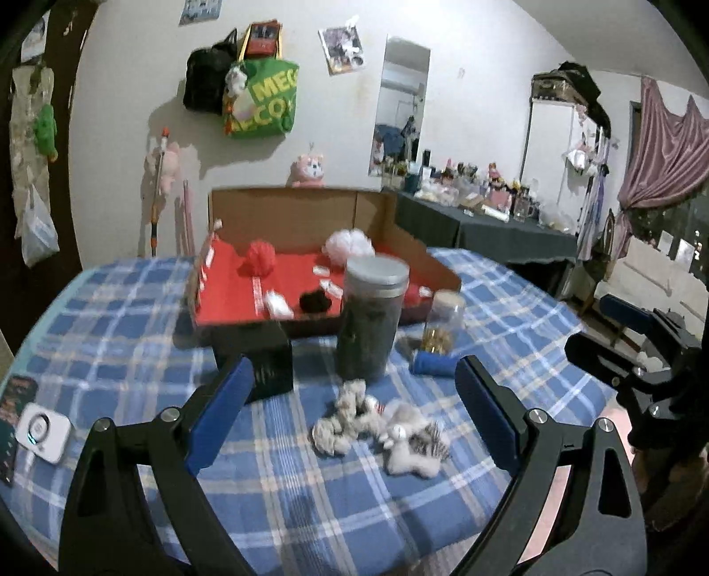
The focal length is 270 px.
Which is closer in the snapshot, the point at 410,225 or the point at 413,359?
the point at 413,359

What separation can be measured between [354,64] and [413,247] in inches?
48.61

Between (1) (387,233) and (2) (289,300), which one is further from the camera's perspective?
(1) (387,233)

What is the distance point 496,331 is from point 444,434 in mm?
237

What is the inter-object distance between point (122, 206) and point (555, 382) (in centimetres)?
173.3

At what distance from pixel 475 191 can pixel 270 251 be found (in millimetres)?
1262

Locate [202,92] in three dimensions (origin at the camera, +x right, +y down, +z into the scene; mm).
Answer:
(-627, -800, 813)

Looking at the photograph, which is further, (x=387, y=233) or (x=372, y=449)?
(x=387, y=233)

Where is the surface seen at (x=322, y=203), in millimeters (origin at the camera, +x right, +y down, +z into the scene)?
(-56, -155, 513)

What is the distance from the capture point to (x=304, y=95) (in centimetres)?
110.5

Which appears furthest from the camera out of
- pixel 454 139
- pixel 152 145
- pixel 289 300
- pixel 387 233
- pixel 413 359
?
pixel 454 139

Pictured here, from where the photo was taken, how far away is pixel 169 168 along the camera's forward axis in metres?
0.97

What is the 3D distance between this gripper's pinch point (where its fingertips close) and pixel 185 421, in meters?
0.08

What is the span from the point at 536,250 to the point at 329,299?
1.32m

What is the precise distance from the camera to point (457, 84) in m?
1.30

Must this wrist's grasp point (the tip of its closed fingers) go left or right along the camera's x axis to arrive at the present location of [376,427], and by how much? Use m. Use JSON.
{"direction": "right", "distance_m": 0.022}

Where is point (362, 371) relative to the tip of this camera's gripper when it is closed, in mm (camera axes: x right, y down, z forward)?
(11, 54, 135)

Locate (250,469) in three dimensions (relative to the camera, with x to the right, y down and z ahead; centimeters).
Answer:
(-8.1, 15.0, 17.1)

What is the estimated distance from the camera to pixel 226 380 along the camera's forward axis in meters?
0.09

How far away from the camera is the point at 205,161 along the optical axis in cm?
109.7

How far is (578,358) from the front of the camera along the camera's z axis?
10.5cm

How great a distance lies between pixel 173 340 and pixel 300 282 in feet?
0.73

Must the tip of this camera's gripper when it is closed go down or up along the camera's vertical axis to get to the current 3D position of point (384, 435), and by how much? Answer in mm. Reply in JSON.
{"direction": "down", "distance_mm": 95}

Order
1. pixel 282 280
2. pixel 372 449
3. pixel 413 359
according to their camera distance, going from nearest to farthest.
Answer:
pixel 372 449
pixel 413 359
pixel 282 280

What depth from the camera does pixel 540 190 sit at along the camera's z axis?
1.62 metres

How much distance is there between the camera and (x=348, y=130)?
1270 mm

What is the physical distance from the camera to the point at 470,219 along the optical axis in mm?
1009
